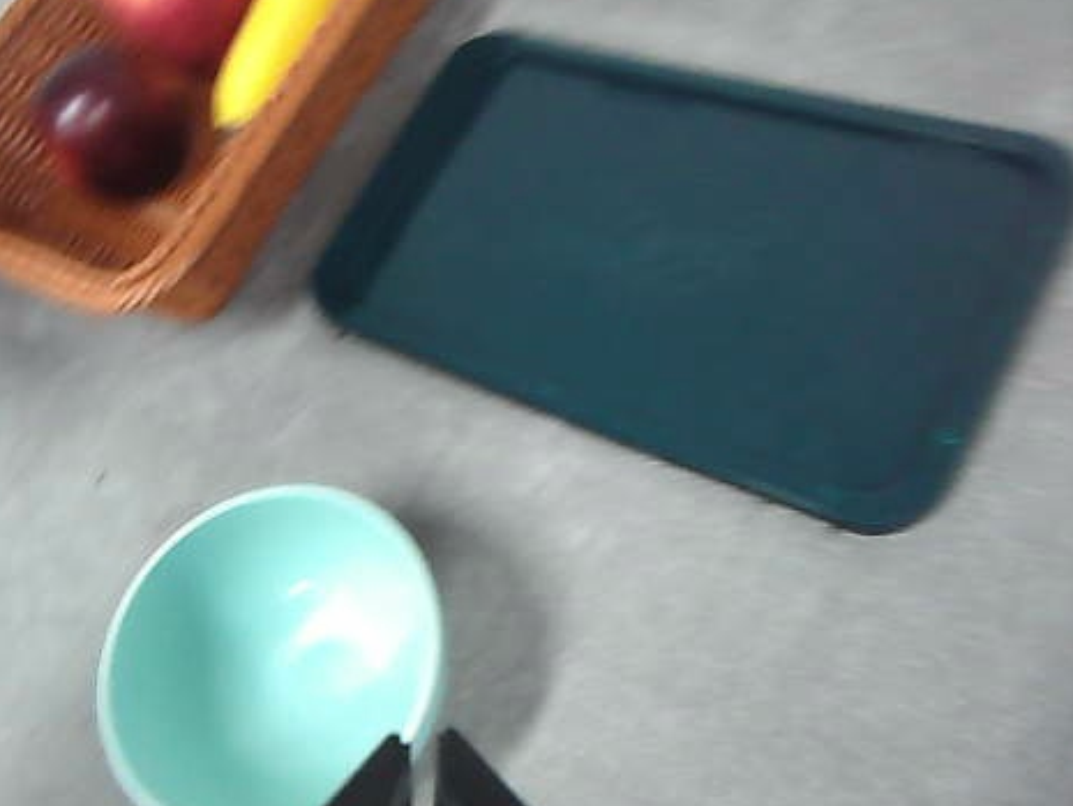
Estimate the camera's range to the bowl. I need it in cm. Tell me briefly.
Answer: Approximately 39.3 centimetres.
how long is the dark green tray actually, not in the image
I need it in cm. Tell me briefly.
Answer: Probably 27.0 centimetres.
